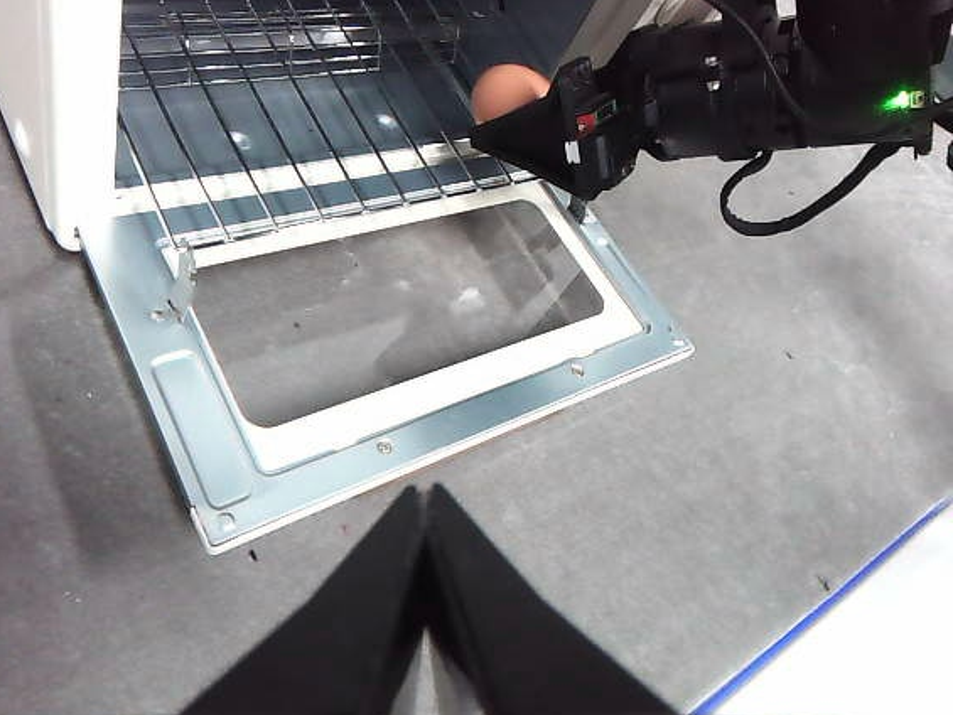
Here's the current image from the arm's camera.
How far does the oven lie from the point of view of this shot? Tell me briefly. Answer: 305 millimeters from the camera.
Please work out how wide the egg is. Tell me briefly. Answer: My estimate is 42 millimeters.
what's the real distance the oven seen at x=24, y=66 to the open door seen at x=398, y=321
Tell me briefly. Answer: I get 219 millimeters.
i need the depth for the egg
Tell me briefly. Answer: Its depth is about 434 millimeters.
